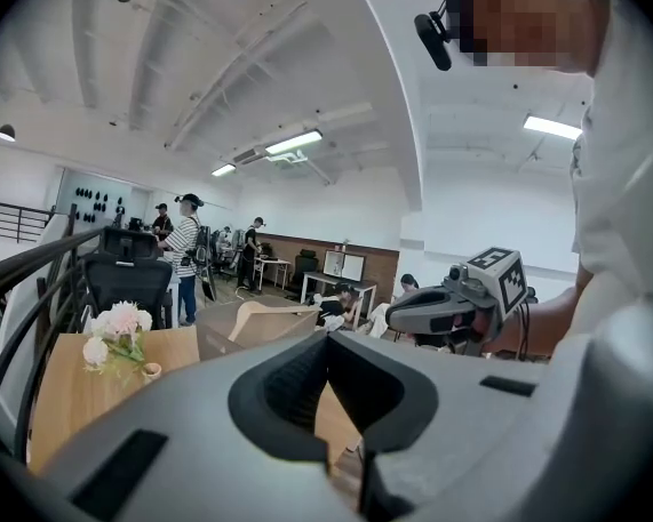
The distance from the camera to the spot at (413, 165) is 1.4 m.
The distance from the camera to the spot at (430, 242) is 2.7 m.
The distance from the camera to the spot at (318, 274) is 3.3 m.
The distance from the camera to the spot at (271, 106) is 2.1 m.
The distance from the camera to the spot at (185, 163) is 3.8 m.
